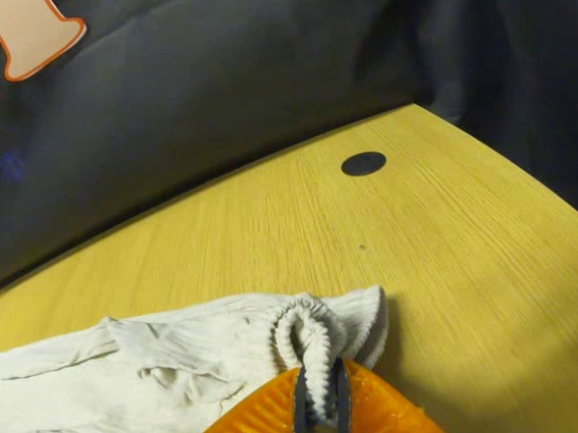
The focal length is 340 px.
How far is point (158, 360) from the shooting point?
0.22 m

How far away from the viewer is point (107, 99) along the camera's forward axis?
1.404 feet

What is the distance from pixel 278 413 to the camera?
95mm

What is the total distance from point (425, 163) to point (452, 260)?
0.590 feet

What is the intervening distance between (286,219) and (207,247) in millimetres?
104

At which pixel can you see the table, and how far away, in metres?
[528, 294], 0.176 metres

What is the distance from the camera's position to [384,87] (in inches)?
19.72

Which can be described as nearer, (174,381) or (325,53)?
(174,381)

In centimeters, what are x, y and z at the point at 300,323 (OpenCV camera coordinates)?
(0.5, 6.1, 15.5)

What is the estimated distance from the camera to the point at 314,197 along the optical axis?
15.37 inches

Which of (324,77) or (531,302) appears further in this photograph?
(324,77)

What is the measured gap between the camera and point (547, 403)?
4.32 inches

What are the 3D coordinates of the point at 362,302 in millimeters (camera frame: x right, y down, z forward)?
(47, 63, 202)

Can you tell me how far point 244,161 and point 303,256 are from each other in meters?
0.30

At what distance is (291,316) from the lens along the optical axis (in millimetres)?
157

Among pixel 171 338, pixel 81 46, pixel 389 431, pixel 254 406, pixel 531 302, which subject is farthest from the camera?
pixel 81 46

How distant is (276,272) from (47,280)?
1.691 feet

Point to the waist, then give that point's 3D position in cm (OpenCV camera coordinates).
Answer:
(314, 340), at (1.1, 6.6, 14.3)

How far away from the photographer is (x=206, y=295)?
0.30 meters
